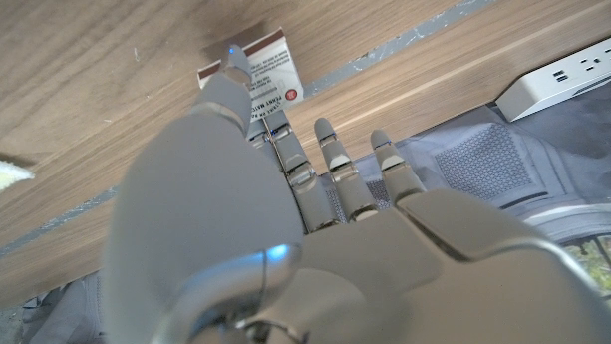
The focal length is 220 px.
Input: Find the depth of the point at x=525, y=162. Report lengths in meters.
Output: 0.372
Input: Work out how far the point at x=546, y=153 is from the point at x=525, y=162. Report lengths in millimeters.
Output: 25
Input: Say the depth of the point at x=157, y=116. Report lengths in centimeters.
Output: 17.6
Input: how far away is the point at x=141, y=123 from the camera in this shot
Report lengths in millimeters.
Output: 176
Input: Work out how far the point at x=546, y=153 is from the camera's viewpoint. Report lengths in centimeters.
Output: 35.5
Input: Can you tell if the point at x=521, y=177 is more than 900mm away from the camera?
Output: no
